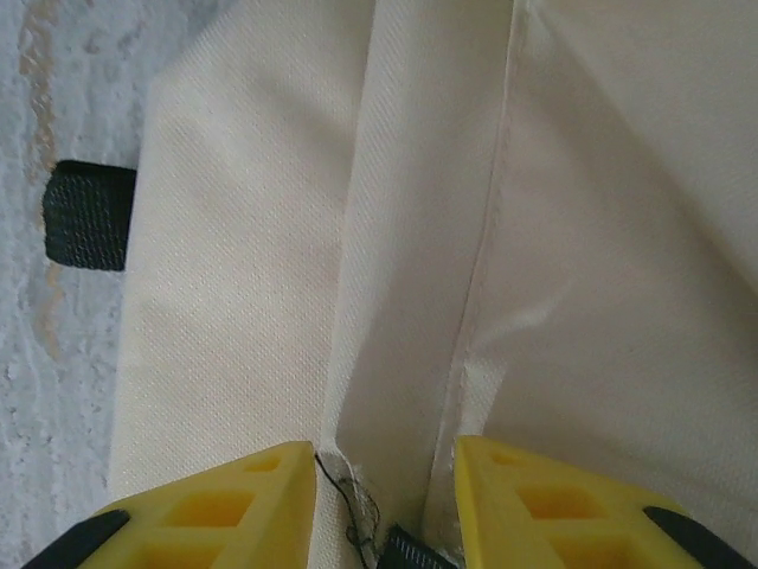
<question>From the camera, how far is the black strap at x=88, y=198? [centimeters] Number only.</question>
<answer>11.4</answer>
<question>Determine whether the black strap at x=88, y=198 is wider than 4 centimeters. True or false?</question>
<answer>false</answer>
